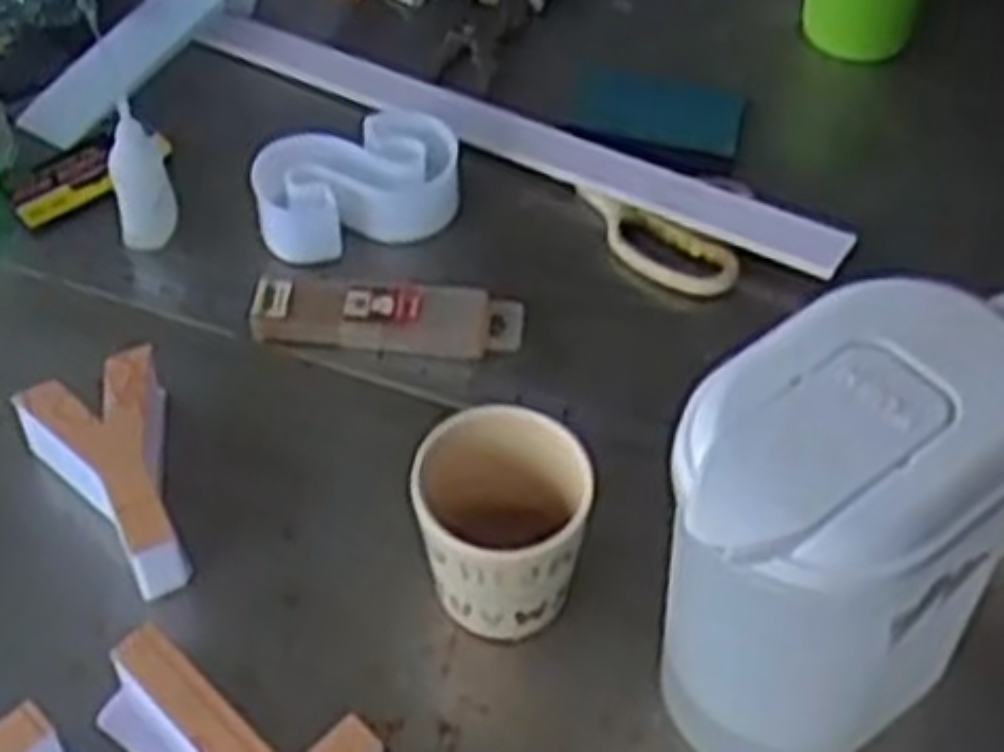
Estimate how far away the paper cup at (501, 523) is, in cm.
65.2
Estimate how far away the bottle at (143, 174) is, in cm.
82.7
